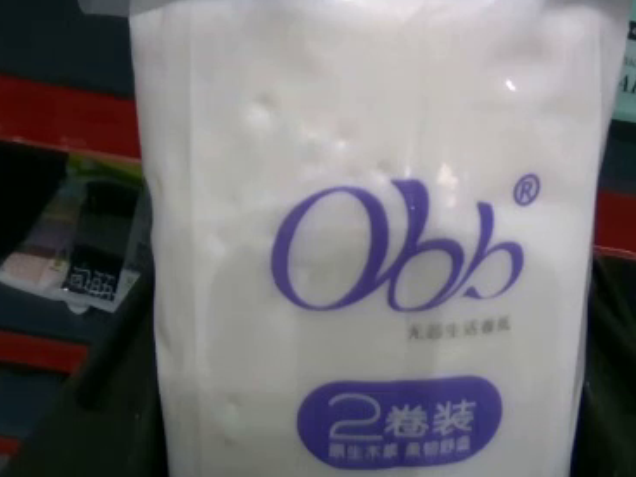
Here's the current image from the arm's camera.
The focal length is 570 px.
1. Who's farther from the camera here, the surface at column 35, row 382 or the surface at column 57, row 265? Tell me briefly.
The surface at column 35, row 382 is further.
2. Does the camera see the surface at column 114, row 263 at a greater distance than the surface at column 0, row 412? (Y/N)
N
3. The surface at column 2, row 284 is how far from the camera? Answer in inches. Tell me briefly.
The depth is 27.9 inches.
4. Give me the depth of the surface at column 92, row 109. Answer in inches. Tell me briefly.
Looks like 13.2 inches.
5. What depth does the camera see the surface at column 90, row 263 at? Answer in inches. Tell me briefly.
Roughly 26.9 inches.
